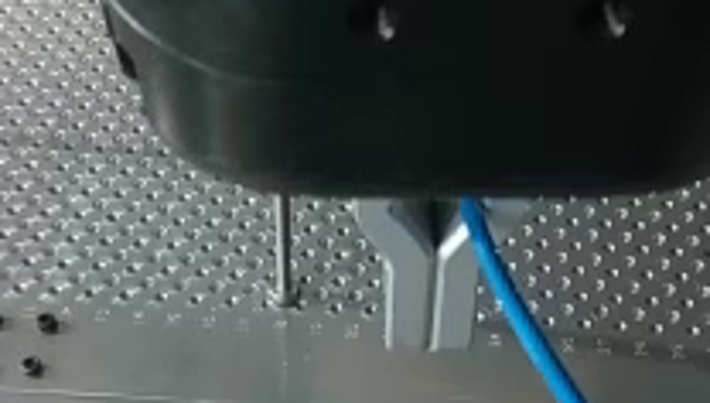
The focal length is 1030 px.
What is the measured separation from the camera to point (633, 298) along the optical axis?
59.6 centimetres

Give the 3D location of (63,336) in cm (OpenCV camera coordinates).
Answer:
(-16.0, 7.4, 56.6)

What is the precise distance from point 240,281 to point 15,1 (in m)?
0.328

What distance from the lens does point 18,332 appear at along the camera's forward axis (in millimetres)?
567

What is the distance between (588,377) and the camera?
0.556 m

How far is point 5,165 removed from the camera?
25.96 inches

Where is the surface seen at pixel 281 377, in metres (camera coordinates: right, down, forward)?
(-0.040, 0.095, 0.552)

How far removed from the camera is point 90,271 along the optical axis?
60.0 centimetres

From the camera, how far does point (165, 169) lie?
2.173 ft

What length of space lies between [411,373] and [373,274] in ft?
0.242

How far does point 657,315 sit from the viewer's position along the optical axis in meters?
0.586

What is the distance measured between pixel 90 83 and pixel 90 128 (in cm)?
4.7

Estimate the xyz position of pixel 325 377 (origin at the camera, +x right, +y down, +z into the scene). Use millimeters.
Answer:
(-16, 95, 553)

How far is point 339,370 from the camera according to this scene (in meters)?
0.556

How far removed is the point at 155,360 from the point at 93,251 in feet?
0.300

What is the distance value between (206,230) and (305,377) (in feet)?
0.407

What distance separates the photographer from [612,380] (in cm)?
55.4
